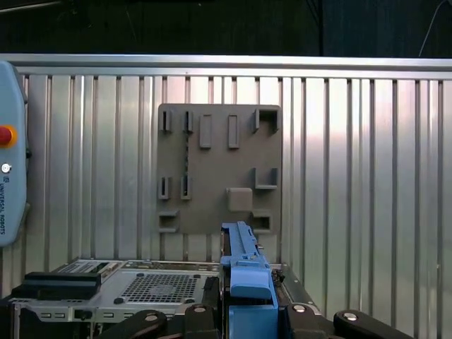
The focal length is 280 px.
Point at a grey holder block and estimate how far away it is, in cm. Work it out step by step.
Pixel: (239, 197)
Opposite edges: (227, 199), (252, 199)
Size in the image = 252 − 227 = 25 px
Actual size ≈ 2.9 cm
Depth = focal length × actual size ÷ size in the image = 280 × 2.9 ÷ 25 = 32.5 cm
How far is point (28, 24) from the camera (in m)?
1.296
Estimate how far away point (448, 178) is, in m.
0.477
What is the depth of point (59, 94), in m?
0.474
